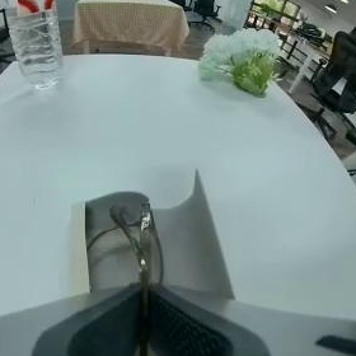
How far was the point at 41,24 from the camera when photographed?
0.542 ft

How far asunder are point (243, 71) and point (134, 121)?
22.8 centimetres

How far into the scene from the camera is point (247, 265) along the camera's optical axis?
5.89 inches

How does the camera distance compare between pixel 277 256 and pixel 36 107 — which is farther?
pixel 36 107

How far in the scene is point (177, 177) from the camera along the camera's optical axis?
18.8 centimetres

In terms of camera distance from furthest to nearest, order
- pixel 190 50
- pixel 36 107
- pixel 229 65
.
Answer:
pixel 190 50
pixel 229 65
pixel 36 107

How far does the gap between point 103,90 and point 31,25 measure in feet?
0.433

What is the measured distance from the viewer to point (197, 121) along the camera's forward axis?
0.252 meters

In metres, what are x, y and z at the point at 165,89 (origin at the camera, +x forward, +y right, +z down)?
(0.288, -0.016, -0.139)

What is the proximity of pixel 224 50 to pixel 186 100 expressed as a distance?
0.421 ft

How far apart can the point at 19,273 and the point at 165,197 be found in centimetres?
13.5

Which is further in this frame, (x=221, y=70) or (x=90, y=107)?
(x=221, y=70)

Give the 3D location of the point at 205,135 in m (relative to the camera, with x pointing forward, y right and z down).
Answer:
(0.238, 0.034, -0.052)

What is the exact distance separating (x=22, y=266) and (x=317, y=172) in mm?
353

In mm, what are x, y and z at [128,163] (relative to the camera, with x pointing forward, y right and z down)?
(185, -48, -15)

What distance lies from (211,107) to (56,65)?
0.237 meters

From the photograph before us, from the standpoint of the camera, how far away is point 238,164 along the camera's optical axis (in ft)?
0.720

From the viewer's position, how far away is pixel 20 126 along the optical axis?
0.596 ft

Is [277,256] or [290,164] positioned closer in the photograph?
[277,256]

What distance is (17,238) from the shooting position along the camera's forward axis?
11.3 cm

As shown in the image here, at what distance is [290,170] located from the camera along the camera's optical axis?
0.778 feet

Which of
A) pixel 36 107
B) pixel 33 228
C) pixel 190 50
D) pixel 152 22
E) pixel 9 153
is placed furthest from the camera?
pixel 190 50

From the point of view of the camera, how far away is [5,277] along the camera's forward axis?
94 mm
